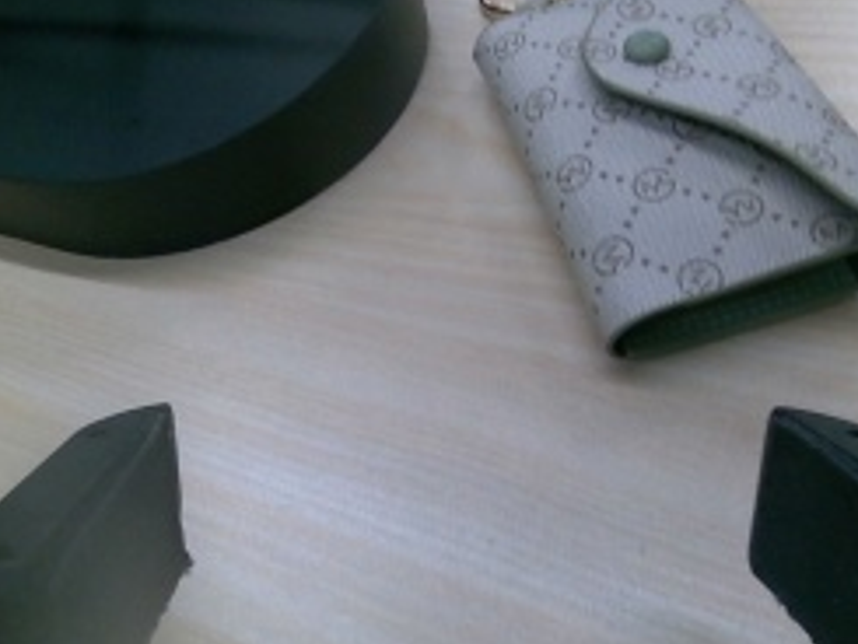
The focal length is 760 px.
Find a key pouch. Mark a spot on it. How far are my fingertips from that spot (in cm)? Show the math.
Where the fingertips would meet: pixel (457, 456), depth ~ 11.2 cm
Key pouch: pixel (691, 166), depth ~ 15.7 cm
Ahead = object depth - fingertip depth = 15.7 - 11.2 = 4.5 cm
Right of the fingertips ~ 5.2 cm
Down from the fingertips ~ -5.7 cm
Straight-line distance = sqrt(ahead**2 + right**2 + down**2) = sqrt(4.5**2 + 5.2**2 + (-5.7)**2) = 8.9 cm
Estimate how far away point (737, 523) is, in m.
0.142
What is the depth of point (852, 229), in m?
0.144
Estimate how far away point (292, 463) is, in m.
0.167
